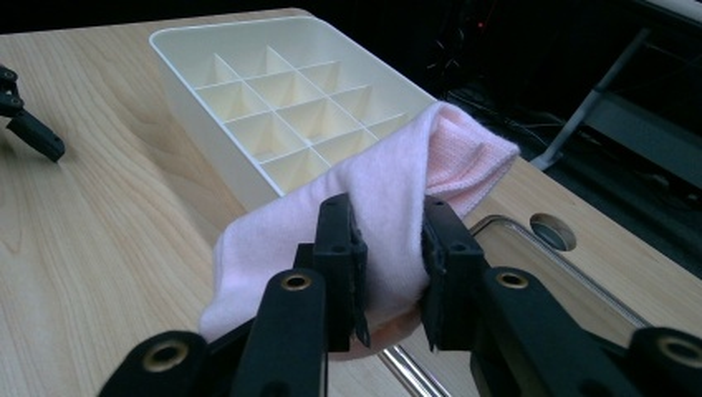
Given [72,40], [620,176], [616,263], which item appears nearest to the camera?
[616,263]

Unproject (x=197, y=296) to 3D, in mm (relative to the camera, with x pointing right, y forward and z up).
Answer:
(-105, 247, -68)

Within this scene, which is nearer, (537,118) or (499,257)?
(499,257)

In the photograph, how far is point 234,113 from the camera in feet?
1.209

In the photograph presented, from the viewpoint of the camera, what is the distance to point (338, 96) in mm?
374

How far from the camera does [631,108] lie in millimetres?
1335

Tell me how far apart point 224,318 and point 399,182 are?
0.206 ft

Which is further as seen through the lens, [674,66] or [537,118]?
[537,118]

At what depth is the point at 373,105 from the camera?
402mm

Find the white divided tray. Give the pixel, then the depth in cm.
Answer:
(274,91), 38.6 cm

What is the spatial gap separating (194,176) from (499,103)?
1.819m

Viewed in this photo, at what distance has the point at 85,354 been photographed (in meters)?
0.210

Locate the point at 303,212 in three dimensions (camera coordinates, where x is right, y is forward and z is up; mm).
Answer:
(-15, 113, -5)

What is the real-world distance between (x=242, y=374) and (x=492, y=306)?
4.2 centimetres

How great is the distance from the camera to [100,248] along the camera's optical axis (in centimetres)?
25.7

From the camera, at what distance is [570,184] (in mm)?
1578

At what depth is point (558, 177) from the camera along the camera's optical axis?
1.594 m

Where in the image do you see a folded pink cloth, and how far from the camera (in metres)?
(389, 194), 0.088 metres

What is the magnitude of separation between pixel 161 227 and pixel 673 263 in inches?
19.44
